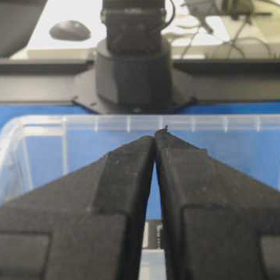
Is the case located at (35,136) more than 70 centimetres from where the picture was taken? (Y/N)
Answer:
N
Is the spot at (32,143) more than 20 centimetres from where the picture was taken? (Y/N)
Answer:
Y
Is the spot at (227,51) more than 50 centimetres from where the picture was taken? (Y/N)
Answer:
Y
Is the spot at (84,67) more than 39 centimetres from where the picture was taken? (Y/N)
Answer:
Y
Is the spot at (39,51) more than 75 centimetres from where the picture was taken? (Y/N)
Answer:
Y
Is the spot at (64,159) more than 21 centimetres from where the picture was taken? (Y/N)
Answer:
Y
